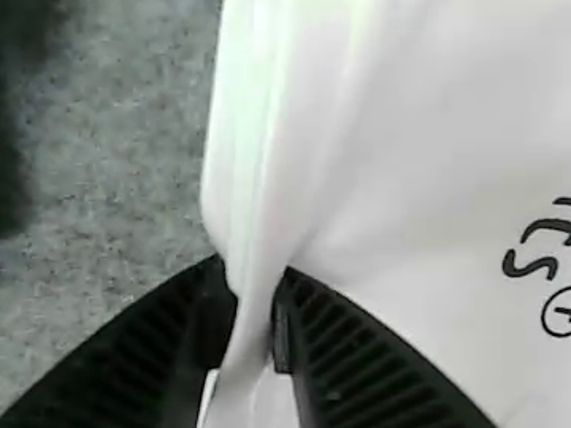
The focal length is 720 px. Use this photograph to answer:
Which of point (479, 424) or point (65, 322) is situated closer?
point (479, 424)

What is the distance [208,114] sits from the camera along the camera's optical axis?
132 millimetres

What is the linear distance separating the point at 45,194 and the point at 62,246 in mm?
12

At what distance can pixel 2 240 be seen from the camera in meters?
0.144

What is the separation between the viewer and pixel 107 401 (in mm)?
94

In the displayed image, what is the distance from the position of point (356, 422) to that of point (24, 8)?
0.086 metres

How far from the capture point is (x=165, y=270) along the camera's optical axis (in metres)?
0.148

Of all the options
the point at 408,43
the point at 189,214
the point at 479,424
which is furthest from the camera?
the point at 189,214

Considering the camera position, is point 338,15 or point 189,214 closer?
point 338,15

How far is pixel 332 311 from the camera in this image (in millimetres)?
112

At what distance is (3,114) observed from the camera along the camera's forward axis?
0.131 meters

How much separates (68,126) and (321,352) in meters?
0.064

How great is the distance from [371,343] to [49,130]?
0.071 m

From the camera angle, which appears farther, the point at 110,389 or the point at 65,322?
the point at 65,322

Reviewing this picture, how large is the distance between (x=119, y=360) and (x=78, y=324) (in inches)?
2.27

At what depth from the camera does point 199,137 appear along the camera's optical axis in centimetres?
13.4

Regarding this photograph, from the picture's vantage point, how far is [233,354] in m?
0.125

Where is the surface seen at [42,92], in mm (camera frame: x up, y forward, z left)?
(22, 129, 44)

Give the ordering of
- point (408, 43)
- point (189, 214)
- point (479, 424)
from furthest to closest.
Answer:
point (189, 214), point (408, 43), point (479, 424)

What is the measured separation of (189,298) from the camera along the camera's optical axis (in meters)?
0.115

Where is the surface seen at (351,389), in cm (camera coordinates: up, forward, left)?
(-2.3, 9.7, -0.9)

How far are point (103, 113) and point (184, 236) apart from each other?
0.030m

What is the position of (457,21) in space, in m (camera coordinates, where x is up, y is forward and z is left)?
(0.030, 0.111, -0.027)
